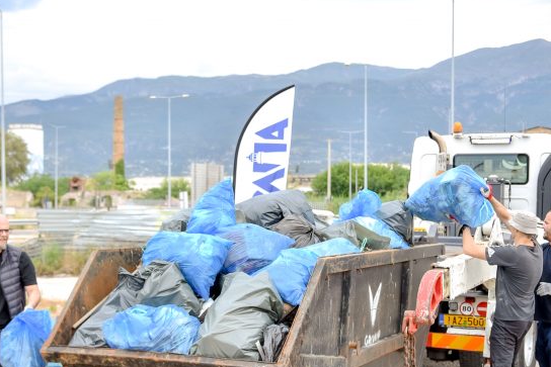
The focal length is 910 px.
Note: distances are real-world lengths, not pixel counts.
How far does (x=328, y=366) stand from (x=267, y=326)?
1.38ft

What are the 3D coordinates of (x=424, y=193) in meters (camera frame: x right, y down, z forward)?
(1.17, 0.08, 7.25)

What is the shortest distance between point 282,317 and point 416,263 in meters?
1.67

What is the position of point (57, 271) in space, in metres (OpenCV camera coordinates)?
(-5.01, 2.02, 20.44)

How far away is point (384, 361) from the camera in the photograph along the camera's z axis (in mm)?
6302

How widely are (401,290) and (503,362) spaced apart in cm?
89

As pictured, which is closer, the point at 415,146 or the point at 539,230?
the point at 539,230

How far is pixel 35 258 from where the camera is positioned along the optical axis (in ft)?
68.5

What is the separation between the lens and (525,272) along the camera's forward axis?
6559mm

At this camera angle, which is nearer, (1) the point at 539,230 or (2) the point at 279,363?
(2) the point at 279,363

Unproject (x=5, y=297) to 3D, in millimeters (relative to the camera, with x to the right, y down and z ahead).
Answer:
(-1880, 795, 6168)

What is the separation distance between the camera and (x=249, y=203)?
7.17m

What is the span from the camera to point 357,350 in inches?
223

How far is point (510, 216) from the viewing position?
21.8 feet

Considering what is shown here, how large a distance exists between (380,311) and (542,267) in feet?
4.68

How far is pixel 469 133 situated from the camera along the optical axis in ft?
35.4

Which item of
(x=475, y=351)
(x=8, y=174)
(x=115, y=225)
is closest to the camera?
(x=475, y=351)

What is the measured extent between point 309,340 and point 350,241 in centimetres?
163

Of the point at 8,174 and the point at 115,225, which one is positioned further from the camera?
the point at 8,174

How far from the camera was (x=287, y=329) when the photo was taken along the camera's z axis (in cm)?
532

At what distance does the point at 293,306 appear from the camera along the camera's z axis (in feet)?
18.3

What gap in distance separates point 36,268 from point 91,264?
48.8ft

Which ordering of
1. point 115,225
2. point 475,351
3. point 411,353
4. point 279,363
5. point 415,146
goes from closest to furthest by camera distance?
point 279,363 → point 411,353 → point 475,351 → point 415,146 → point 115,225
